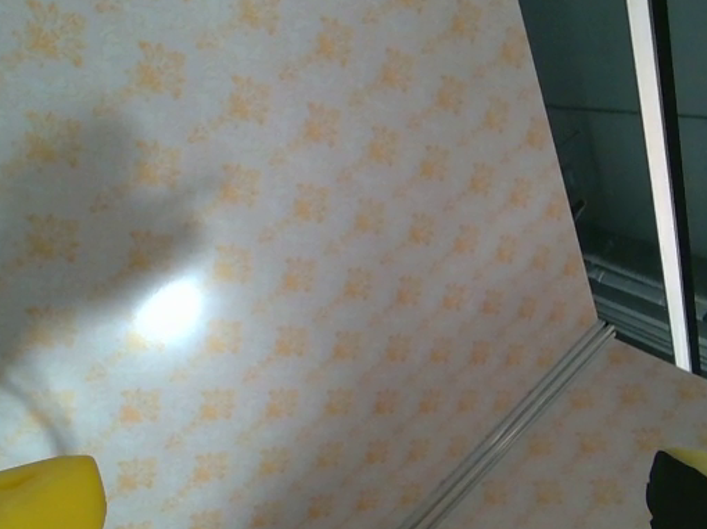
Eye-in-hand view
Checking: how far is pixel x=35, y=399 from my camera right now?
I'd say 575 mm.
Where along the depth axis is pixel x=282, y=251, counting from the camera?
Looks like 680 mm.
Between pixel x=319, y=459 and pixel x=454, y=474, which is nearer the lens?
That's pixel x=319, y=459.
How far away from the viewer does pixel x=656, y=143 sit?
1957 mm or so.
